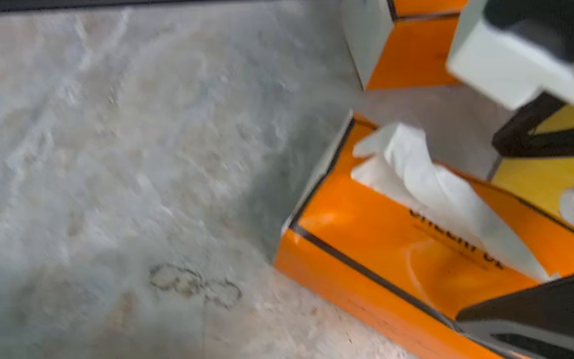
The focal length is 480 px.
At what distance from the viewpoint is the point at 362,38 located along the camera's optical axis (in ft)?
1.239

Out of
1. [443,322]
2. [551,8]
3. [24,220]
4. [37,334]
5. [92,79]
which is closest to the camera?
[551,8]

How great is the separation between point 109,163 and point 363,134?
6.88 inches

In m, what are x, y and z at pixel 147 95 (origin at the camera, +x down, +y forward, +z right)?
(-0.059, 0.357, -0.106)

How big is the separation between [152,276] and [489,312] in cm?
19.5

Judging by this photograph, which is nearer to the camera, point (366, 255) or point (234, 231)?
point (366, 255)

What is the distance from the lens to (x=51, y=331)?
27.7 cm

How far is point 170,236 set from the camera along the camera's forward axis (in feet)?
1.031

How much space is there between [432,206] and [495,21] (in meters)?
0.136

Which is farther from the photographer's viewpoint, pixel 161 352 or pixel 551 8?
pixel 161 352

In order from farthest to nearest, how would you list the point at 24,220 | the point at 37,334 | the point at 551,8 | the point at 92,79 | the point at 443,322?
the point at 92,79 → the point at 24,220 → the point at 37,334 → the point at 443,322 → the point at 551,8

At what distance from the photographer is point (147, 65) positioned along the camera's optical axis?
36.8 centimetres

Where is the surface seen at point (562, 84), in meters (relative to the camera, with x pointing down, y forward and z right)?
(-0.025, 0.141, 0.078)

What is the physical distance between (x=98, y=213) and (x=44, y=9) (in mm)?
176

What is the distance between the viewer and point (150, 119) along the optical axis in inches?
13.75

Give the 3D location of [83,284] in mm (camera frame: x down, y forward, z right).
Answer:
(61, 292, -126)

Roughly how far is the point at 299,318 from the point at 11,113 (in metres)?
0.242

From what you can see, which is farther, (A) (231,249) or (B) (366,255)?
(A) (231,249)

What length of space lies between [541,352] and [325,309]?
13.8cm

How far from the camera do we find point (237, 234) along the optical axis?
1.055ft

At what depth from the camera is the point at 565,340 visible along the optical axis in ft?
0.546

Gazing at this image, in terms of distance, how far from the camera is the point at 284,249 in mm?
280

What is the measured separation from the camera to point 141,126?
346 mm
